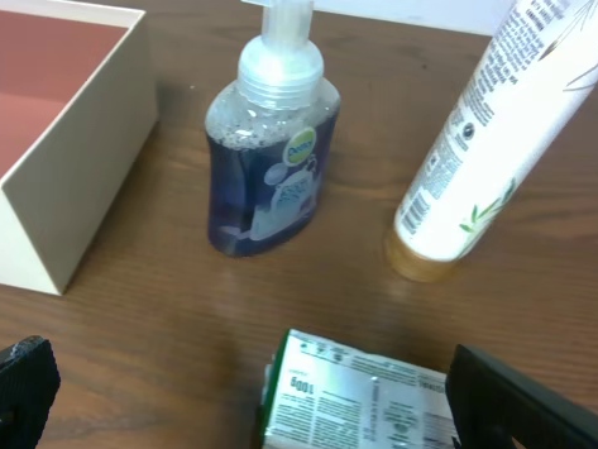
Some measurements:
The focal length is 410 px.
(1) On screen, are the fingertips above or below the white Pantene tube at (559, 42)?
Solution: In the shot, the fingertips are below the white Pantene tube at (559, 42).
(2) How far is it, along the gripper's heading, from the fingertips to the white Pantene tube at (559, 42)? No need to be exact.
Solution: To be level with the white Pantene tube, the gripper must still advance 0.09 meters.
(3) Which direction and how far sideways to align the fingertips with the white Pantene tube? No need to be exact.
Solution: The side offset from the fingertips to the white Pantene tube works out to 0.11 meters right.
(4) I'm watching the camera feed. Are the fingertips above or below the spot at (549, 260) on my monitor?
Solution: The fingertips appear below the spot at (549, 260) in the photo.
